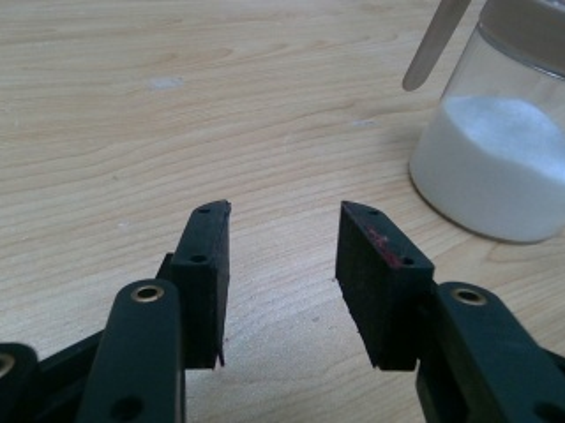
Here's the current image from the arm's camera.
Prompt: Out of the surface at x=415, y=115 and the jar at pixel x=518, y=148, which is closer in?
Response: the jar at pixel x=518, y=148

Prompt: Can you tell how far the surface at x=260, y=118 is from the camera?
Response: 9.0 in

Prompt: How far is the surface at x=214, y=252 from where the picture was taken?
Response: 2.9 in

